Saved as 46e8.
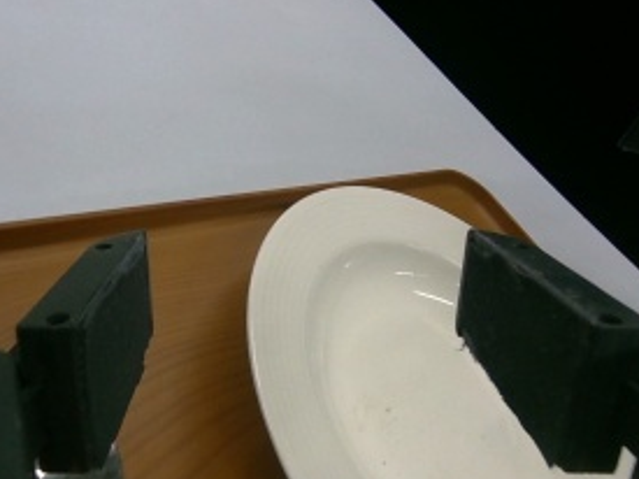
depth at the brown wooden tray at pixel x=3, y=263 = 17.3cm.
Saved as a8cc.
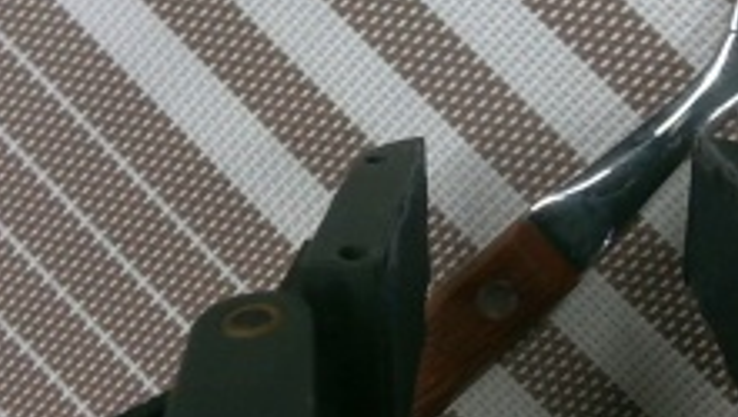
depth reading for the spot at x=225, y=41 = 12.8cm.
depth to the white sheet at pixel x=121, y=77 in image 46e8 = 28.6cm.
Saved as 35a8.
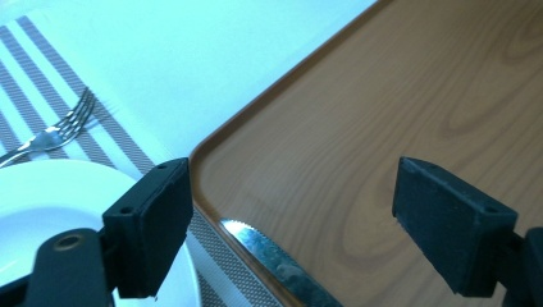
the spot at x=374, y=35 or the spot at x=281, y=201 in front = The spot at x=281, y=201.
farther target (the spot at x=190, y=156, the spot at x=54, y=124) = The spot at x=54, y=124.
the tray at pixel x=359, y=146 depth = 20.4cm.
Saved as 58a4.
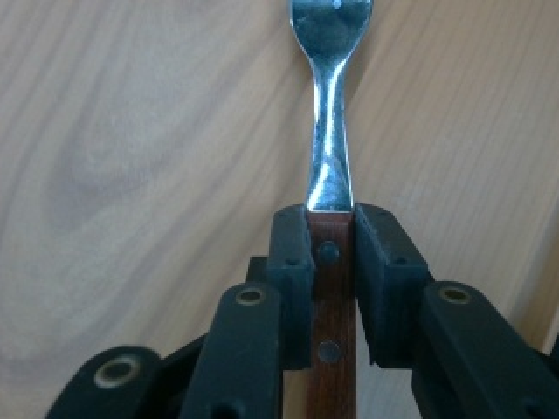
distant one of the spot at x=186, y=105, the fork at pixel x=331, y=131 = The spot at x=186, y=105.
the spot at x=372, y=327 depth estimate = 7.7cm.
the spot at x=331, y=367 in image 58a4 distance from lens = 8.8cm.
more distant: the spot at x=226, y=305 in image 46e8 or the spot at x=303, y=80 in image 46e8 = The spot at x=303, y=80 in image 46e8.
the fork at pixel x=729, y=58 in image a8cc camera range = 10.4cm.
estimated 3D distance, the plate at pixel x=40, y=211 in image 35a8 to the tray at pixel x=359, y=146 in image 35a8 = 21.5cm.
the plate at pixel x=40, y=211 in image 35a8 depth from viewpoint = 17.0cm.
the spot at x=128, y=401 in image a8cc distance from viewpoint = 14.1cm.
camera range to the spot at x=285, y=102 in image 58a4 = 11.9cm.
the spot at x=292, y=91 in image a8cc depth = 12.5cm.
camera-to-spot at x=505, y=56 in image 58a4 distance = 12.3cm.
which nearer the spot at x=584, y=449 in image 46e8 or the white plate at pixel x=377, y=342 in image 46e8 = The spot at x=584, y=449 in image 46e8.
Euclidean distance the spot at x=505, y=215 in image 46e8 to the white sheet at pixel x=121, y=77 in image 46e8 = 29.4cm.
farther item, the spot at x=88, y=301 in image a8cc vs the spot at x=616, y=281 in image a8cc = The spot at x=88, y=301 in image a8cc.
